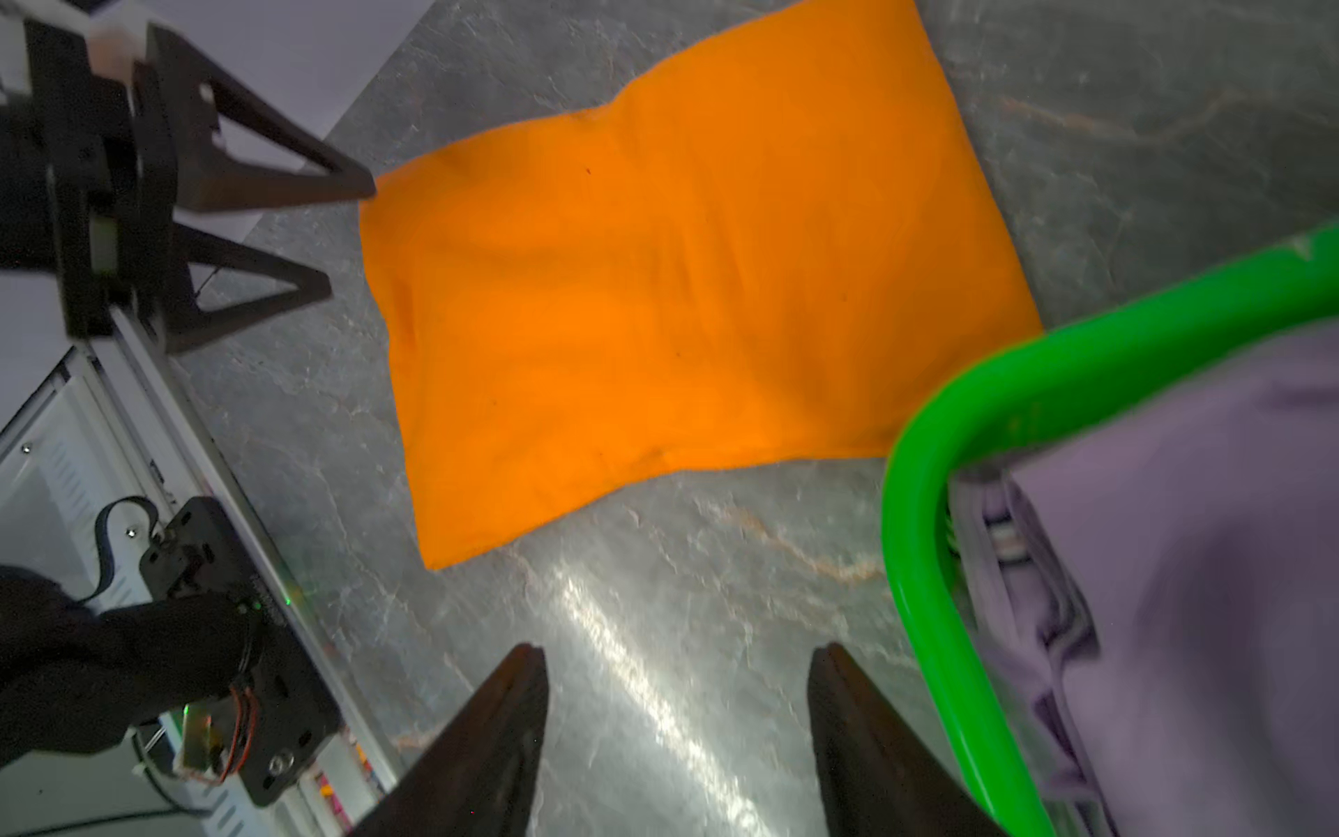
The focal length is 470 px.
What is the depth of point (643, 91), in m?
0.286
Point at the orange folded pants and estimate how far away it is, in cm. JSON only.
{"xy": [674, 289], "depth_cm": 26.7}
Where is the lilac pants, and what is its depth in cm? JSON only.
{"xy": [1173, 578], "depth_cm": 14.5}
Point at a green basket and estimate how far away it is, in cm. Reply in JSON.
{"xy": [936, 578], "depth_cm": 14.7}
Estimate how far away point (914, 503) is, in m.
0.152
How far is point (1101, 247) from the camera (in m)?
0.241
